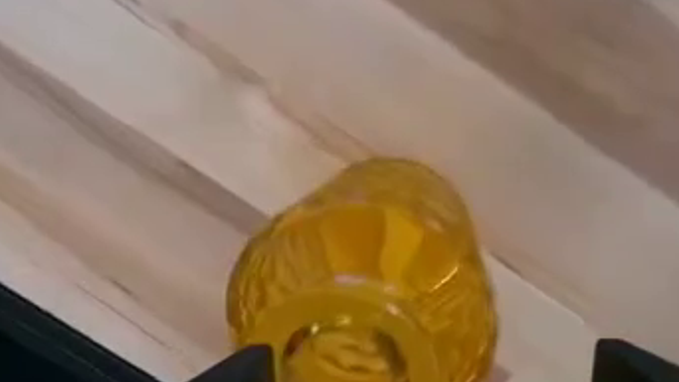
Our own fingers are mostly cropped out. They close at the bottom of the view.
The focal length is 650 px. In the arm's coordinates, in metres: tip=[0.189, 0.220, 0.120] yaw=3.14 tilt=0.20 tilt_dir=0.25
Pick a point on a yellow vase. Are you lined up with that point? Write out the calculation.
Yellow vase: at (343, 331)
Where the gripper would land: (475, 171)
Offset right in the image ≈ -0.024 m
Offset up in the image ≈ -0.013 m
Image right, in the arm's axes = (cos(yaw), sin(yaw)) = (cos(3.14), sin(3.14)) = (-1.000, 0.002)
Image up, in the arm's axes = (-sin(yaw), cos(yaw)) = (-0.002, -1.000)
Move = offset right * image right + offset up * image up = -0.024 * (-1.000, 0.002) + (-0.013) * (-0.002, -1.000) = (0.024, 0.013) m
Target = tip + move = (0.189, 0.220) + (0.024, 0.013) = (0.213, 0.233) m
Length of the move = sqrt(0.024^2 + 0.013^2) = 0.027 m
Lined up (within 0.02 m)? 0.027 >= 0.02, so no
